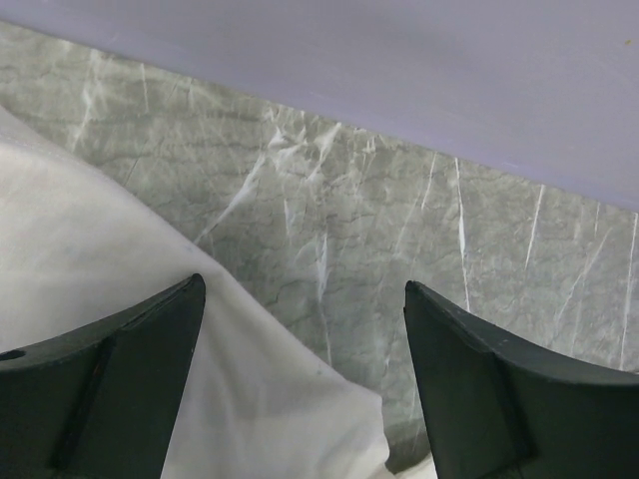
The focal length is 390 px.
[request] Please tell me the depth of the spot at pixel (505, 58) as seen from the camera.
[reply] The z-distance from the camera to the spot at pixel (505, 58) is 151 millimetres.
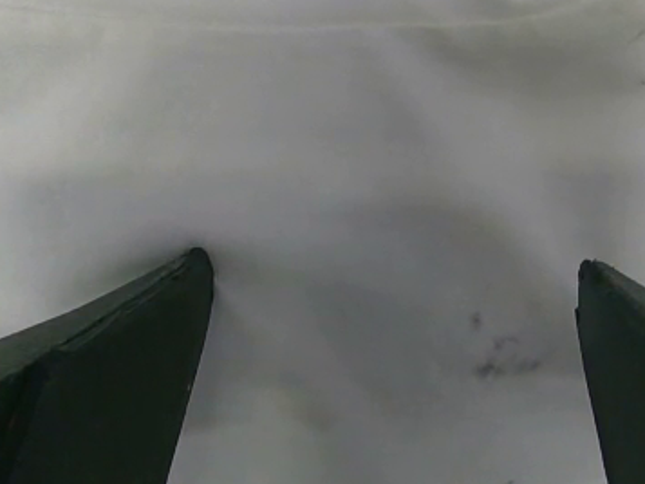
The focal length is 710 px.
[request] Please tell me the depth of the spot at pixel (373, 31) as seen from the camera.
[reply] The z-distance from the camera to the spot at pixel (373, 31) is 156 millimetres.
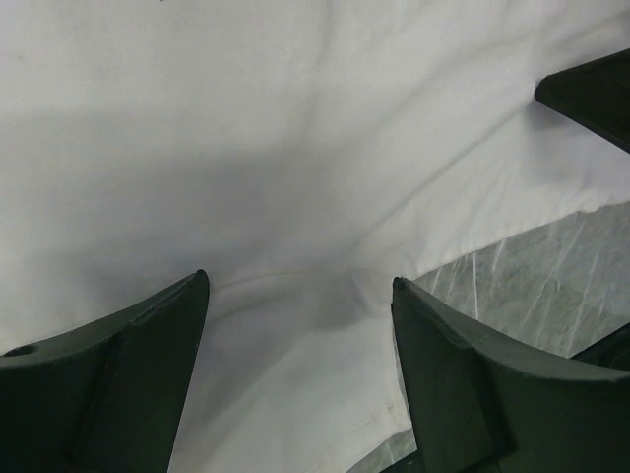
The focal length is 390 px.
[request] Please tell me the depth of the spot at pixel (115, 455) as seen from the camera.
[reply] The z-distance from the camera to the spot at pixel (115, 455) is 84 millimetres.
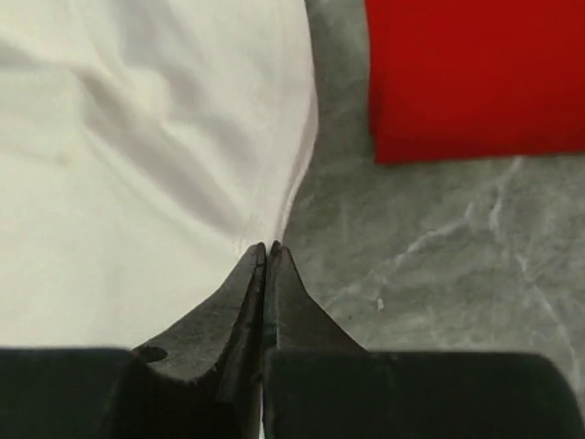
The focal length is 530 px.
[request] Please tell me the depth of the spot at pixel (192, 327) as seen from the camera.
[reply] The z-distance from the camera to the spot at pixel (192, 327) is 89 millimetres.
